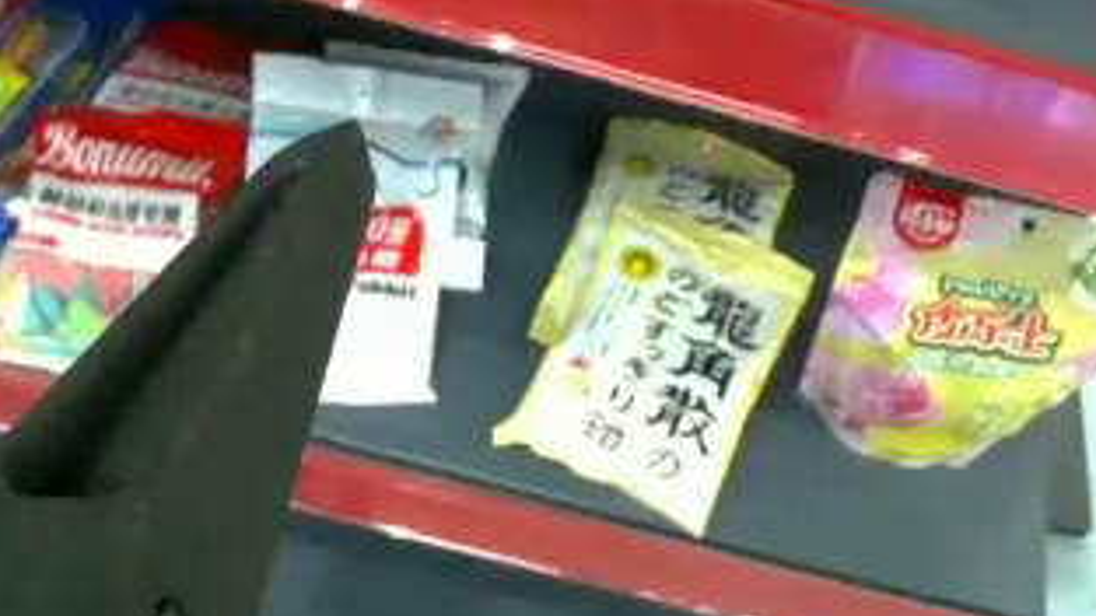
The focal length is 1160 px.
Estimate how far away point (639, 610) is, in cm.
103.8
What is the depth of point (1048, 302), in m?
0.610
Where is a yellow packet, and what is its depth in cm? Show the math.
Location: (646, 383)
Opposite edges: (571, 319), (753, 400)
Size in the image = √((753 − 571)² + (400 − 319)²) = 199 px
Actual size ≈ 12.1 cm
Depth = focal length × actual size / size in the image = 1160 × 12.1 / 199 = 70.5 cm
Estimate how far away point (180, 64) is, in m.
0.773
